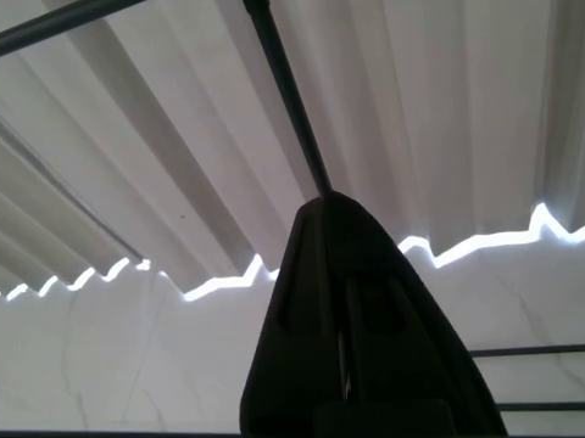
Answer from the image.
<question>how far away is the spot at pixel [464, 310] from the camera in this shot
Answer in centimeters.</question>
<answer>The depth is 118.7 centimeters.</answer>
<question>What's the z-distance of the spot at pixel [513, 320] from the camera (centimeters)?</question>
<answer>Around 112.3 centimeters.</answer>
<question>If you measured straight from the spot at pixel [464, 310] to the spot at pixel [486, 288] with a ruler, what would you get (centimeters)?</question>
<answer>Around 9.9 centimeters.</answer>
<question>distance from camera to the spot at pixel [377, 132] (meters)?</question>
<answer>Roughly 1.044 meters.</answer>
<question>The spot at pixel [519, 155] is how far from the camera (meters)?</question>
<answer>1.028 meters or so.</answer>
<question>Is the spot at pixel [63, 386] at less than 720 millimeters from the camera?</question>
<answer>Nope.</answer>
